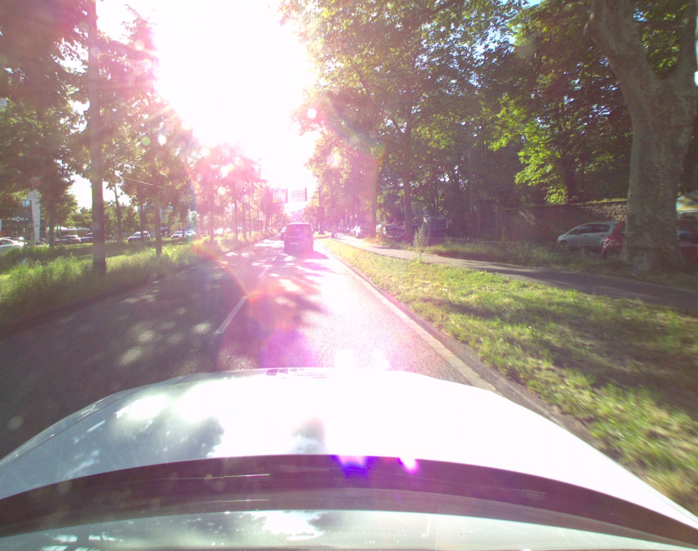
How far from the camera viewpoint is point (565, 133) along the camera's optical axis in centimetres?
2233

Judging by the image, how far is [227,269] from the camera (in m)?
13.6

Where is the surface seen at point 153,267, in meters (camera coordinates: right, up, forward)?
(-6.55, 0.22, 12.00)

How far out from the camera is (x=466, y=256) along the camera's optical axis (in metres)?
14.8

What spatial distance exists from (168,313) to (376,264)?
7.56 m

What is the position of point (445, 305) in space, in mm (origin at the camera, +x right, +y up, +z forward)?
(1519, -452, 6727)

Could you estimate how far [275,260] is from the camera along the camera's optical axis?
17476mm

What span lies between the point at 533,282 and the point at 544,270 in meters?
2.18

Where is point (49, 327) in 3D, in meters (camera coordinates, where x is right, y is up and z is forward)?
(-4.79, -0.86, 5.63)

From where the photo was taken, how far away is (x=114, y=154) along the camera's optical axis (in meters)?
29.9

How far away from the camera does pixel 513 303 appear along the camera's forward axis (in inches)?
269

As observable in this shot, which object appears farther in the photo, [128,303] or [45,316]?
[128,303]

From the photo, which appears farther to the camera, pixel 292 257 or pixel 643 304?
pixel 292 257

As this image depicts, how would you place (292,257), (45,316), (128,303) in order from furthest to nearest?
(292,257)
(128,303)
(45,316)

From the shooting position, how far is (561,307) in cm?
635

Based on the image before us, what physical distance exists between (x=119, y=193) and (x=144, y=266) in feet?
107

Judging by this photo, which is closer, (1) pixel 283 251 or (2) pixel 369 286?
(2) pixel 369 286

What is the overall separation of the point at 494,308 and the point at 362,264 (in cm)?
738

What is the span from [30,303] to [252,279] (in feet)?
18.6

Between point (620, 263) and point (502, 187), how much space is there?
1518 inches

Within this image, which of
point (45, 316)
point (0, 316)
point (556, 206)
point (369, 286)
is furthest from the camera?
point (556, 206)

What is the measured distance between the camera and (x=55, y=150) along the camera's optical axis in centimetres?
2137

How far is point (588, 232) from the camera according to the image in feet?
70.8
